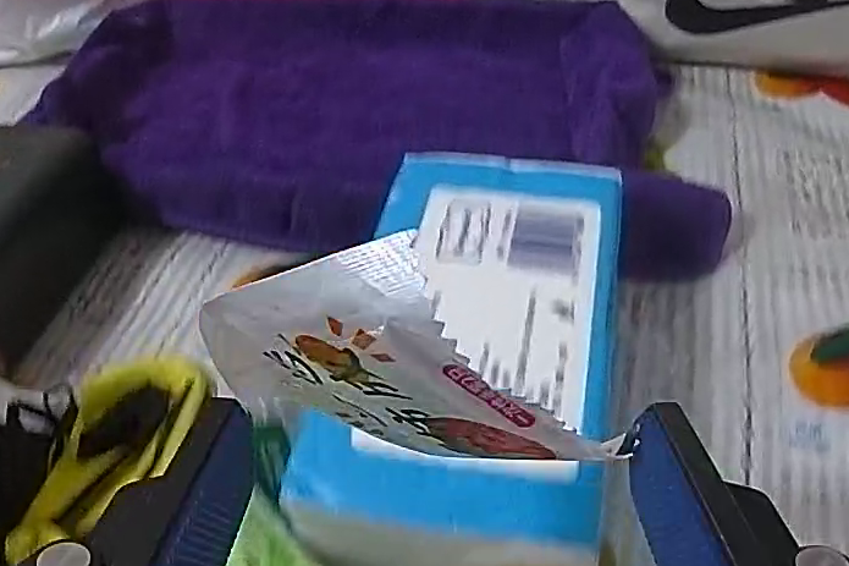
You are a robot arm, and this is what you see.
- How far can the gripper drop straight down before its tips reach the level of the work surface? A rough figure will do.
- The drop is 12 cm.
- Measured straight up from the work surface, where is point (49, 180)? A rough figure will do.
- Its height is 6 cm.
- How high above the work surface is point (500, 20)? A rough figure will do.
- Its height is 3 cm.
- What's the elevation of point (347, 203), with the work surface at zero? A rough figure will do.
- It's 3 cm up.
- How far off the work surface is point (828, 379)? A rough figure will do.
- It's 0 cm up.
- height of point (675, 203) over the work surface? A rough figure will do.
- It's 3 cm up.
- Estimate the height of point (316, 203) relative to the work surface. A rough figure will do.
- Its height is 3 cm.
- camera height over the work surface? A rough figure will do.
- It's 23 cm up.
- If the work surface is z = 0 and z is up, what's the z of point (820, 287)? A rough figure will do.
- Its height is 0 cm.
